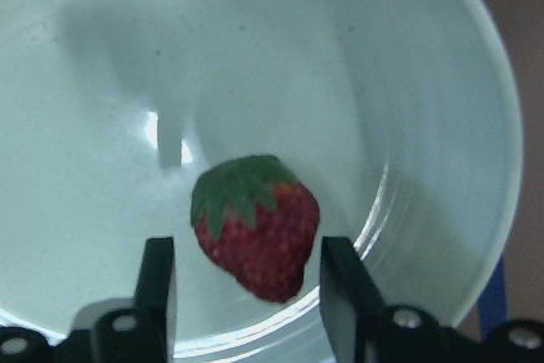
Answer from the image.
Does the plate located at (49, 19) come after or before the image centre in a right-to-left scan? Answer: After
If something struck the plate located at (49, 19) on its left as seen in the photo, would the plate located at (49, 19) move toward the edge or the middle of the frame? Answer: The middle
